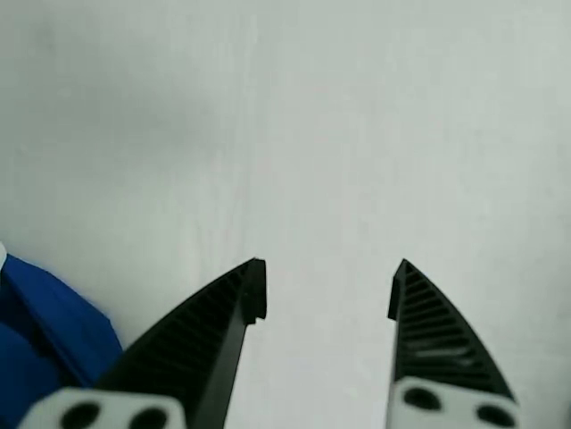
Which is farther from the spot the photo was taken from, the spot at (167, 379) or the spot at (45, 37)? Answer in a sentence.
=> Of the two, the spot at (167, 379) and the spot at (45, 37), the farther is the spot at (45, 37).
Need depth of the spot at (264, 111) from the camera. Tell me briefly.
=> The depth at the spot at (264, 111) is 22.2 cm.
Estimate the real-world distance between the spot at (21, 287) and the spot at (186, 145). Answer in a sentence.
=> Going straight from the spot at (21, 287) to the spot at (186, 145) covers 11.4 cm.
